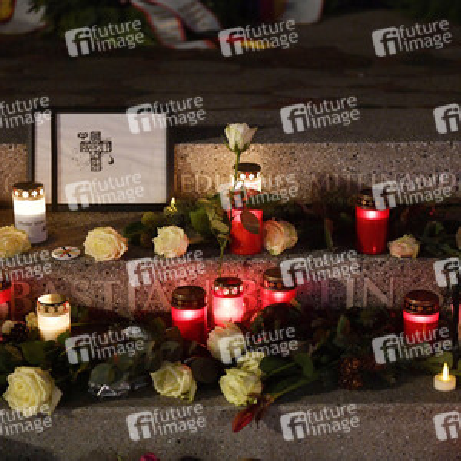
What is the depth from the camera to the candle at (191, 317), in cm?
217.2
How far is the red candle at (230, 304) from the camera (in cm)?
232.7
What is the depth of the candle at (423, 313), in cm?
225.4
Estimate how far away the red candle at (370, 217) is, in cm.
225.9
